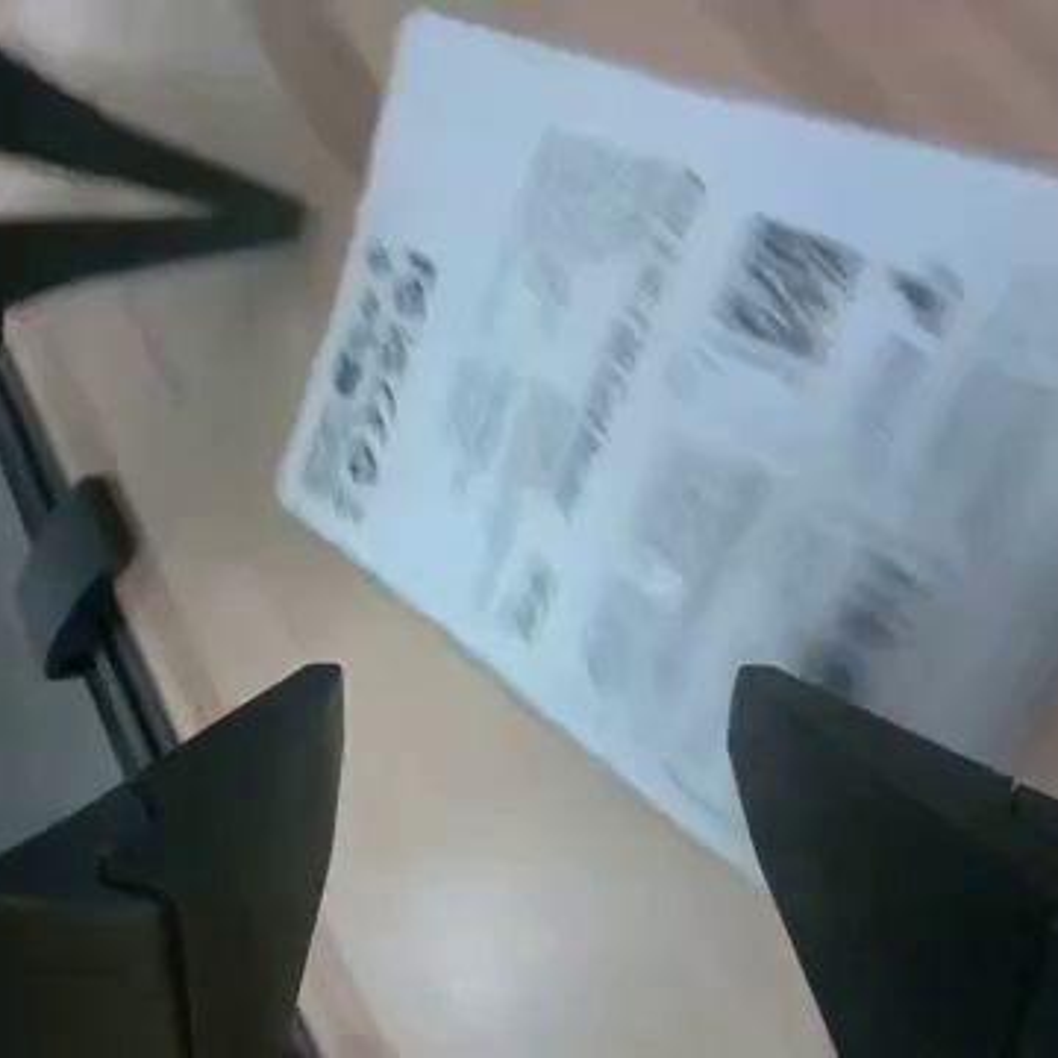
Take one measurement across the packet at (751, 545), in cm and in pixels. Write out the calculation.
Real size ~ 9.8 cm
Opposite edges: (676, 822), (865, 130)
Size in the image = sqrt((865 - 676)**2 + (822 - 130)**2) = 717 px
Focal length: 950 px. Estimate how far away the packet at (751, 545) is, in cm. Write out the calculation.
Distance = focal length * real size / size in the image = 950 * 9.8 / 717 = 13.0 cm
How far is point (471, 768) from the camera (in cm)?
16.9
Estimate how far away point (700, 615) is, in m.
0.137
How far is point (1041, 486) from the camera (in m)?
0.108
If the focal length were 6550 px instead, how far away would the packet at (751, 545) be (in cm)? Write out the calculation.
Distance = focal length * real size / size in the image = 6550 * 9.8 / 717 = 89.5 cm
